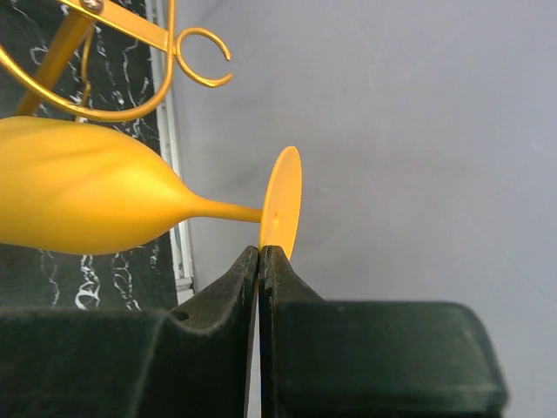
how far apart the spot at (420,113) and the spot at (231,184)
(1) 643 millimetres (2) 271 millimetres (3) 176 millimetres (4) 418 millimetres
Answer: 2
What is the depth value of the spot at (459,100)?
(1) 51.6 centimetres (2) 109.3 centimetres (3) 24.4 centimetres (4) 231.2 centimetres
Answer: 3
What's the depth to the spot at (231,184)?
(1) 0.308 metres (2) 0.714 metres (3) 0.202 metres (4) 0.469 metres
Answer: 4
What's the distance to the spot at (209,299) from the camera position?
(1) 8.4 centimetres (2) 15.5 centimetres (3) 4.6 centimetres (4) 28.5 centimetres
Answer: 1
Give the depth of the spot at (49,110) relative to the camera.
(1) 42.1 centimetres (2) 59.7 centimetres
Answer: 1
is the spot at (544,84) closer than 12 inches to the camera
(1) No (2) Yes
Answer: 2
